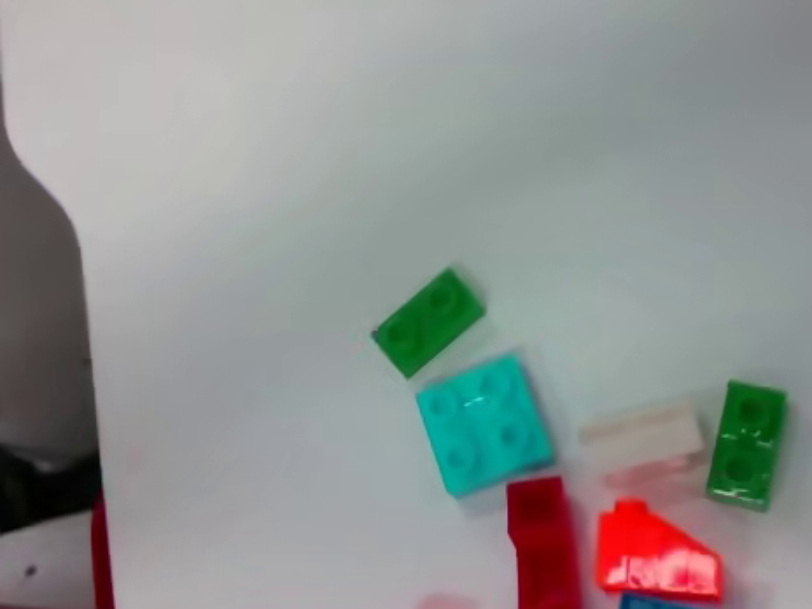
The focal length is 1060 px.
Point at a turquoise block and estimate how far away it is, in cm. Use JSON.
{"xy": [483, 426], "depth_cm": 30.1}
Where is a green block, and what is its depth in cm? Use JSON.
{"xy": [753, 424], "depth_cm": 28.5}
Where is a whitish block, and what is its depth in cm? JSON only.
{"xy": [639, 447], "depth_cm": 28.5}
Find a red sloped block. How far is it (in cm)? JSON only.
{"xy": [648, 555], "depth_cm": 27.7}
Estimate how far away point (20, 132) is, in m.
0.389
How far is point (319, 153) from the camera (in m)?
0.358
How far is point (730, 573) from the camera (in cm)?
28.2
